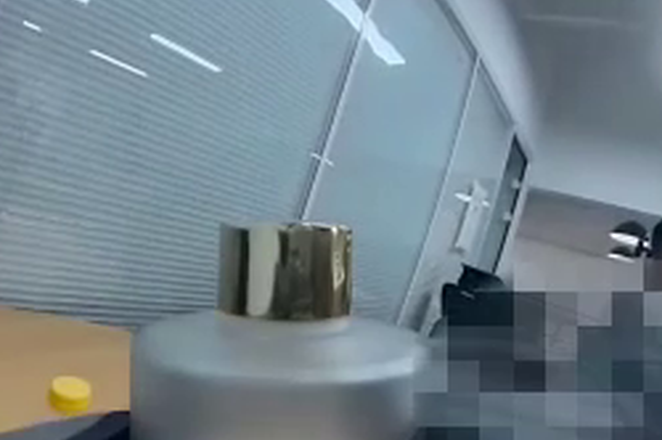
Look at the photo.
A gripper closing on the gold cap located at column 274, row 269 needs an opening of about 1.7 cm.
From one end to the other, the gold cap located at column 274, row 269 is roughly 2.5 cm.
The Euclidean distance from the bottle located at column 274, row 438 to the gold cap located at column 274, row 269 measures 2.9 cm.
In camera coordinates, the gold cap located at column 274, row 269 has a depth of 7.2 cm.
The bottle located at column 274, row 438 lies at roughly 5.9 cm from the camera.
